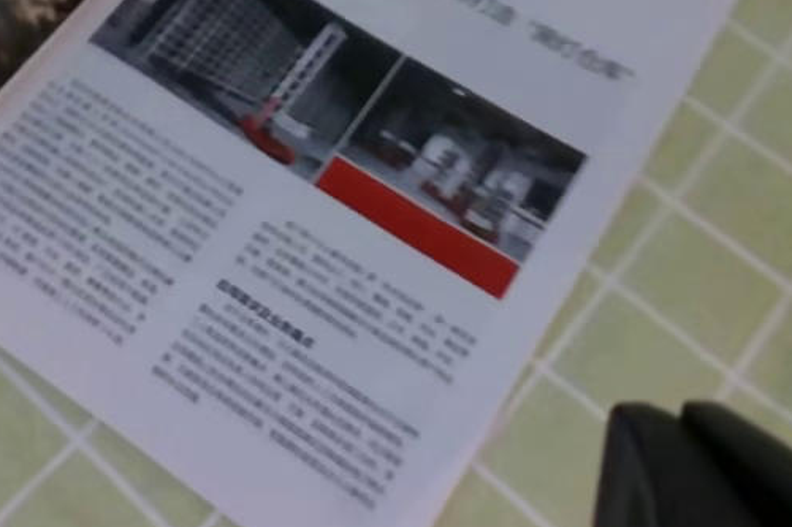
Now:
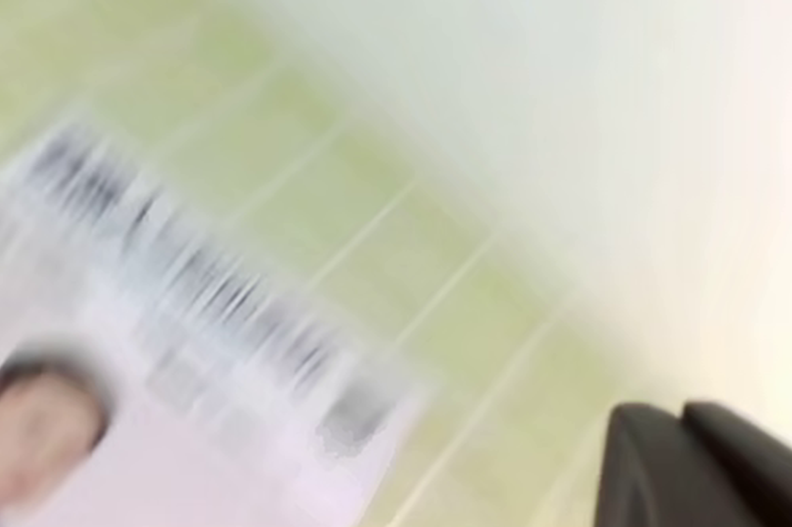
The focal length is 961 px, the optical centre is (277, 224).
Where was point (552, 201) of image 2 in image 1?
out of view
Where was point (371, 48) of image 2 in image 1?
out of view
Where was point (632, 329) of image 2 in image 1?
out of view
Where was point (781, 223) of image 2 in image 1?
out of view
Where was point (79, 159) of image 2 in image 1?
out of view
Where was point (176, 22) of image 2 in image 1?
out of view
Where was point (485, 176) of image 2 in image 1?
out of view
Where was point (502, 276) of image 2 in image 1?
out of view
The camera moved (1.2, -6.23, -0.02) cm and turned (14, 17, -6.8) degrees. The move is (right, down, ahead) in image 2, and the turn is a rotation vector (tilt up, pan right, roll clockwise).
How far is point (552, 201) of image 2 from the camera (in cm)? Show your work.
Same point in image 1: out of view, so can't triangulate
Depth by eye ≈ 46.7 cm
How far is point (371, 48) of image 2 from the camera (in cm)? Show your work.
Same point in image 1: out of view, so can't triangulate
Depth by eye ≈ 48.6 cm
